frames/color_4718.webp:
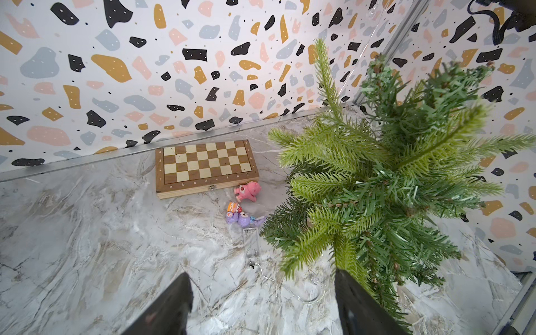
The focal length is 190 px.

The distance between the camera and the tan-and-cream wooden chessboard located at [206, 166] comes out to 0.47 m.
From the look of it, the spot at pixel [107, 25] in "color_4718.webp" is 0.31 m from the camera.
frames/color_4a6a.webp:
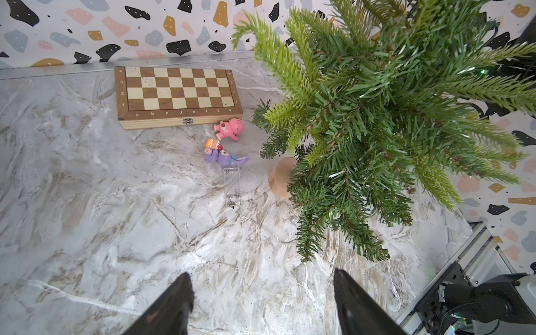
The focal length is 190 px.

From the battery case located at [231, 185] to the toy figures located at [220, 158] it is 0.06 m.
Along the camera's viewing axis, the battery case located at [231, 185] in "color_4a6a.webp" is 0.40 m out.
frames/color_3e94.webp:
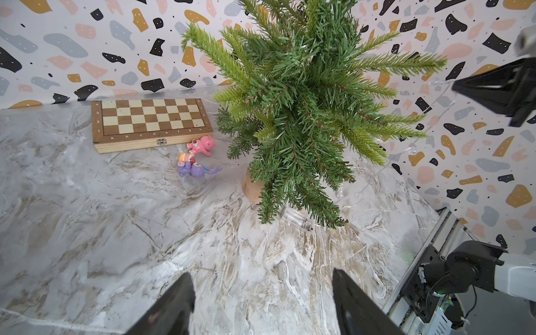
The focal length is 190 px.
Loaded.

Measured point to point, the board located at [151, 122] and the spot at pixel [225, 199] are 0.24 m apart.
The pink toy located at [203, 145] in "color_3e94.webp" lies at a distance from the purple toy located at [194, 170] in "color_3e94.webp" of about 0.07 m.
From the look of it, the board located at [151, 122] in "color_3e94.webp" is 0.43 m from the camera.
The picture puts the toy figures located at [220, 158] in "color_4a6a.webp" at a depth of 0.38 m.
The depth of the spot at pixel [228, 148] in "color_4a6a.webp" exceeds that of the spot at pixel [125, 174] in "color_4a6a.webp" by 0.08 m.
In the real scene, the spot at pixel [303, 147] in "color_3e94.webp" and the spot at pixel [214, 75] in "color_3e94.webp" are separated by 0.50 m, point to point.
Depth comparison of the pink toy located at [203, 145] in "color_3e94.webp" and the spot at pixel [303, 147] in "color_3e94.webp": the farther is the pink toy located at [203, 145] in "color_3e94.webp".
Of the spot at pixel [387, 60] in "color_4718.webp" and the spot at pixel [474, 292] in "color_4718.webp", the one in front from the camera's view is the spot at pixel [474, 292] in "color_4718.webp".
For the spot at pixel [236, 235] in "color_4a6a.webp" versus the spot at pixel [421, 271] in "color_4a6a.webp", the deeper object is the spot at pixel [421, 271] in "color_4a6a.webp".
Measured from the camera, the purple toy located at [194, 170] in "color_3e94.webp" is 0.41 m away.
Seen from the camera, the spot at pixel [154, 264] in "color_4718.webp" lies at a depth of 0.37 m.
